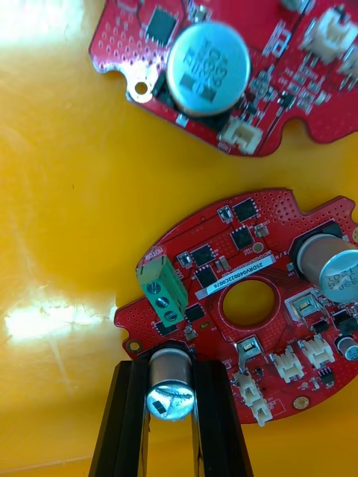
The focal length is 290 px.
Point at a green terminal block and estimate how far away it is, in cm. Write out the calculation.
Pixel: (163, 287)
Edge pixels: (148, 262), (181, 320)
Apparent size = sqrt((181 - 148)**2 + (320 - 262)**2) = 67 px
Real size ~ 2.0 cm
Depth = focal length * real size / apparent size = 290 * 2.0 / 67 = 8.7 cm
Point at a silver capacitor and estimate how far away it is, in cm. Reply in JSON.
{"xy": [171, 384], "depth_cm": 9.0}
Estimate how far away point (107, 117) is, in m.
0.079
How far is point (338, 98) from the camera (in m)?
0.069
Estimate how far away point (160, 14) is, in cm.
6.5
